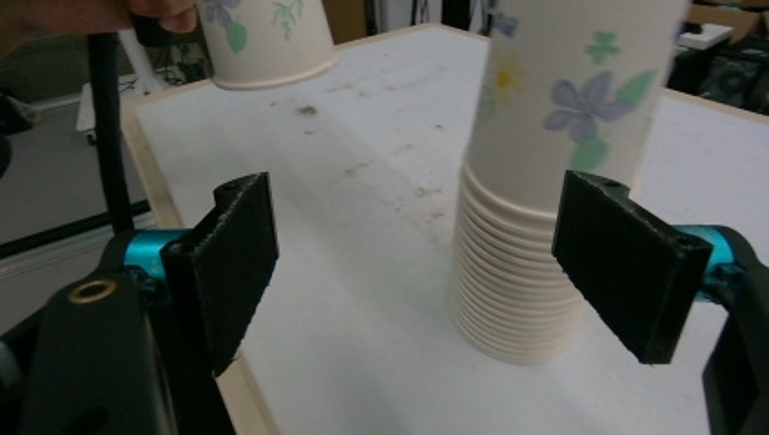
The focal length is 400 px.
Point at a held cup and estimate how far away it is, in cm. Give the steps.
Position in the image: (263, 35)
Opposite edges: (207, 44), (332, 44)
Size in pixels = 332 - 207 = 125 px
True size ≈ 6.2 cm
Distance = focal length · true size / size in pixels = 400 · 6.2 / 125 = 19.8 cm
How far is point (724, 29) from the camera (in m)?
1.384
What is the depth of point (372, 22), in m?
2.129
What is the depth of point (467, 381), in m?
0.201
